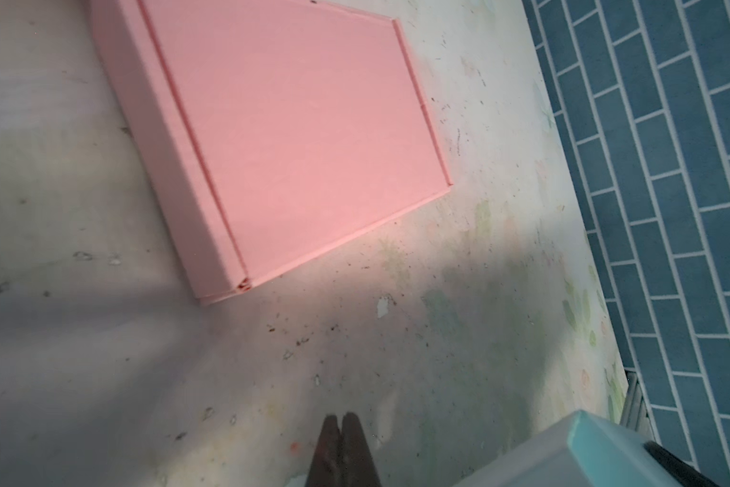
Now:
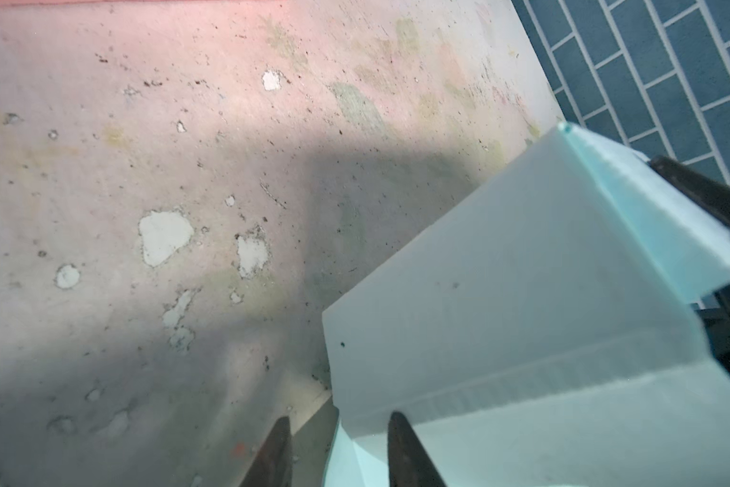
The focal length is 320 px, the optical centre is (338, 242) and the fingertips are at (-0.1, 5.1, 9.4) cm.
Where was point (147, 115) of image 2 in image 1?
[296, 376]
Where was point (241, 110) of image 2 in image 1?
[360, 346]
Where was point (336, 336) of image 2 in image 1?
out of view
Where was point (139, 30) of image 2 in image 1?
[298, 288]
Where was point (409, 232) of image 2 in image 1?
[468, 438]
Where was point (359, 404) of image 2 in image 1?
out of view
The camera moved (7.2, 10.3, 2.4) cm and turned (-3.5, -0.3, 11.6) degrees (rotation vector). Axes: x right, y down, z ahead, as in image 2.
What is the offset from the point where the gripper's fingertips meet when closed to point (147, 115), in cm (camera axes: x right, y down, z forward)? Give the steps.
Same point in image 1: (296, 376)
Lens distortion: small
Corrected for the turn = (296, 376) rotated by (3.5, 0.3, -11.6) degrees = (324, 359)
Shift in y = 359 − 115 = 244 px
Pixels from centre = 359 − 242 = 117 px
Depth = (focal length × move down − pixels from centre × move ahead) / shift = (320 × 10.3 − 117 × 2.4) / 244 = (3296 − 280.8) / 244 = 3015.2 / 244 = 12.4 cm
Right of the camera ≈ -7.4 cm
Down from the camera ≈ -4.6 cm
Offset = (right, down, depth) − fingertips = (-7.4, -4.6, 12.4) − (-0.1, 5.1, 9.4) = (-7.3, -9.7, 3.0) cm
Is that point where the fingertips would close? no
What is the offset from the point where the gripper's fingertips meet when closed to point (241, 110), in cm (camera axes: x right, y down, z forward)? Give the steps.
Same point in image 1: (360, 346)
Lens distortion: small, but non-square pixels can throw off triangulation
Estimated depth ≈ 16.2 cm
Right of the camera ≈ -4.9 cm
Down from the camera ≈ -6.3 cm
Offset = (right, down, depth) − fingertips = (-4.9, -6.3, 16.2) − (-0.1, 5.1, 9.4) = (-4.8, -11.4, 6.8) cm
Is that point where the fingertips would close? no
